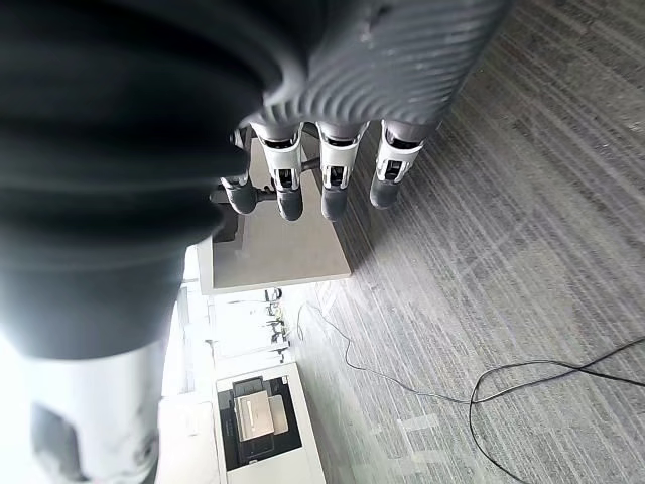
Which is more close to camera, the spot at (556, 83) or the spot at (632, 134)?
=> The spot at (632, 134)
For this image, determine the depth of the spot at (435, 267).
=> 1042 mm
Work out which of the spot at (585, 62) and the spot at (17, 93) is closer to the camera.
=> The spot at (17, 93)
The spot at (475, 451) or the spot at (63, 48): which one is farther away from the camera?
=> The spot at (475, 451)
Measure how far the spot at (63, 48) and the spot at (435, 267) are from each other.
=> 1106 mm
